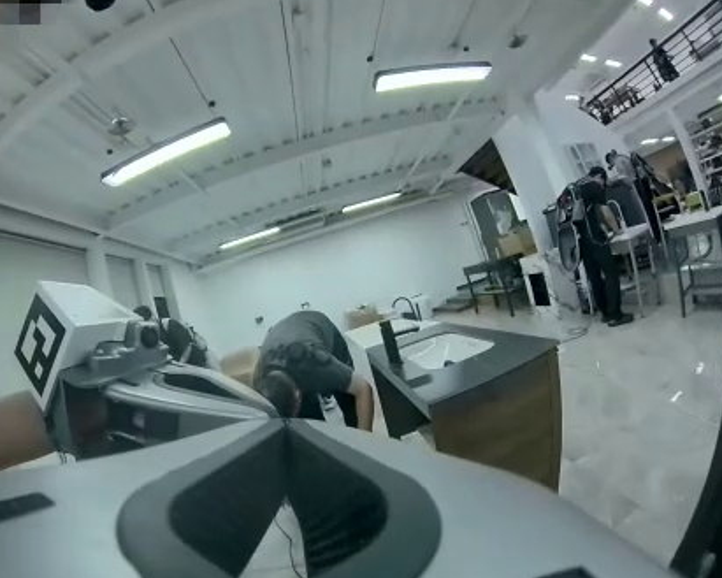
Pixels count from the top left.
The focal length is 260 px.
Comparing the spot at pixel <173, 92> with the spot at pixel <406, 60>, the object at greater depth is the spot at pixel <406, 60>.
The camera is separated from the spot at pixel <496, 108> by 10.3 ft.
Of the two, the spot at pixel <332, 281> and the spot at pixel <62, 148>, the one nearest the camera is the spot at pixel <62, 148>.
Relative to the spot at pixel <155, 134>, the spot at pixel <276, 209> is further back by 7.9 ft.
